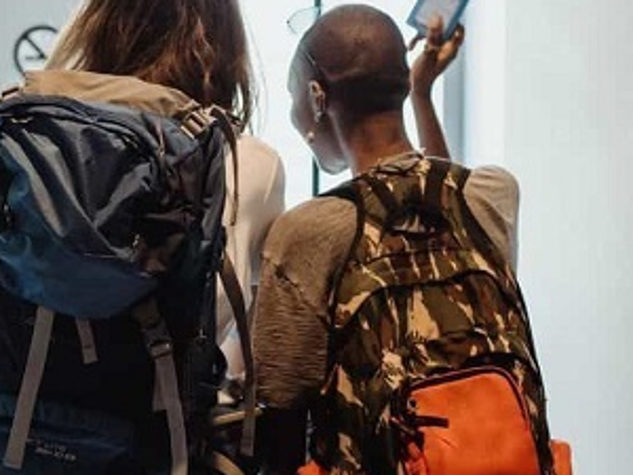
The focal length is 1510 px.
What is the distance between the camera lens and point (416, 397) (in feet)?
5.02

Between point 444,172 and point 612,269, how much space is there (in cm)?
66

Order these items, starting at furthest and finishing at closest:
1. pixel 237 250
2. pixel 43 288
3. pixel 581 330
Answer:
pixel 581 330 > pixel 237 250 > pixel 43 288

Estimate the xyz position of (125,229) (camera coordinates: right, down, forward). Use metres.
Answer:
(-0.18, -0.01, 1.39)

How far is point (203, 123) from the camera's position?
151 centimetres

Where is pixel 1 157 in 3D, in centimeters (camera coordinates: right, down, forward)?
(-29, -7, 139)

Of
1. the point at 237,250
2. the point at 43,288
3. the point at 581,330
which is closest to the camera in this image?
the point at 43,288

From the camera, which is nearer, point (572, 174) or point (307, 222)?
point (307, 222)

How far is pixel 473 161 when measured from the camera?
3.92 metres

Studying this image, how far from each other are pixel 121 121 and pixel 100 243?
0.13 meters

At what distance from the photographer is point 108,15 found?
1.66 m

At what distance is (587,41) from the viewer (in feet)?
7.74

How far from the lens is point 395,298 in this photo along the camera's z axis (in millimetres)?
1585

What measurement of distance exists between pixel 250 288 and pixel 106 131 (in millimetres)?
330

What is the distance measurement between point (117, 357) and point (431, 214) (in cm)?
39

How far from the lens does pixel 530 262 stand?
2.79 meters

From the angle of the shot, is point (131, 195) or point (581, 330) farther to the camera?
point (581, 330)

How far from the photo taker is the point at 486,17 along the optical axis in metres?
3.71

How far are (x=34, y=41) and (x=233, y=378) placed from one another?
2388 mm

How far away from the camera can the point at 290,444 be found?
162 cm

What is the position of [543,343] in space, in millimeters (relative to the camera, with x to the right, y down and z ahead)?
(403, 188, 2730)

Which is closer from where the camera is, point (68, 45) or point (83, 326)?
point (83, 326)

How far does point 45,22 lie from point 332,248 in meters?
2.39
